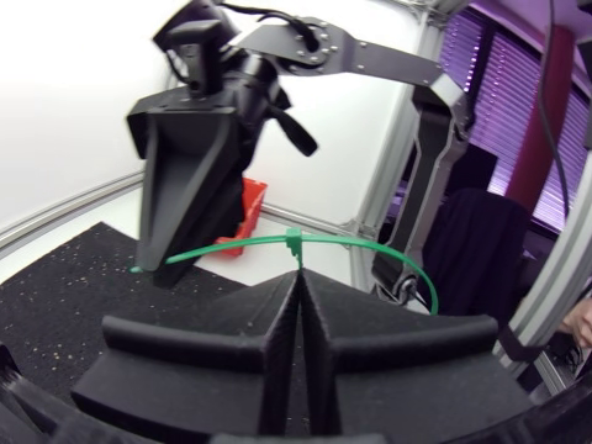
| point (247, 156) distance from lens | 166 mm |
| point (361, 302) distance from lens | 64 mm |
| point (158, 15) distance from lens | 557 mm |
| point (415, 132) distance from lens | 712 mm |
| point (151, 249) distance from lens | 114 mm |
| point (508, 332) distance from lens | 158 mm |
